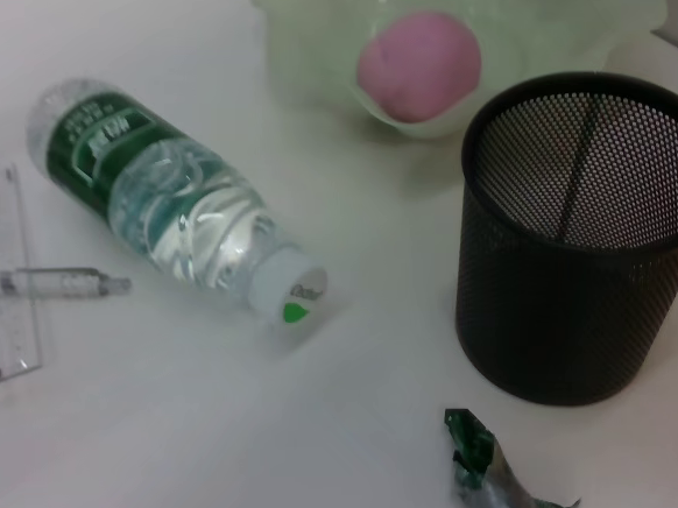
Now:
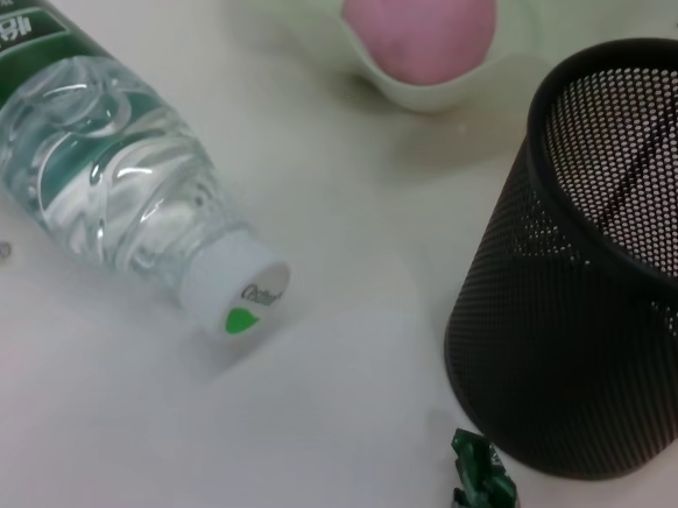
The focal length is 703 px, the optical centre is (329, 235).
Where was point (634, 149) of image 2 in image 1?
[572, 151]
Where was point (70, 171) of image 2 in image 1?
[166, 222]
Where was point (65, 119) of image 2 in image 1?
[158, 185]
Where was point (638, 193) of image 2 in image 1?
[586, 183]
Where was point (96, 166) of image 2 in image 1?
[182, 215]
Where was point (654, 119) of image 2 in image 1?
[578, 128]
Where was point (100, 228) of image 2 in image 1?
[190, 261]
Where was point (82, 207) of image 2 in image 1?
[176, 247]
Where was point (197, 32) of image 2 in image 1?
[248, 102]
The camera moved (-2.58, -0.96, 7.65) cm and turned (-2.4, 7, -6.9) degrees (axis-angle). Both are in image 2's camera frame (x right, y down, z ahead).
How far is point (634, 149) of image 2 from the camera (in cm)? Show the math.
In image 1: (572, 151)
Lens distortion: small
Corrected for the turn = (572, 151) rotated by (2.4, -7, 6.9) degrees = (490, 148)
Shift in x = 490 - 634 = -144 px
Pixels from centre = 490 - 329 = 161 px
Depth = (focal length · move right - pixels from centre · move ahead) / shift = (703 · (-2.58) - 161 · 7.65) / (-144) = (-1813.74 - 1231.65) / (-144) = -3045.39 / (-144) = 21.1 cm
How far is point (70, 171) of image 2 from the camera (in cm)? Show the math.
In image 1: (166, 222)
Lens distortion: small
Corrected for the turn = (166, 222) rotated by (2.4, -7, 6.9) degrees = (77, 166)
Shift in x = 77 - 70 = 7 px, too small to triangulate
Estimated depth ≈ 21.6 cm
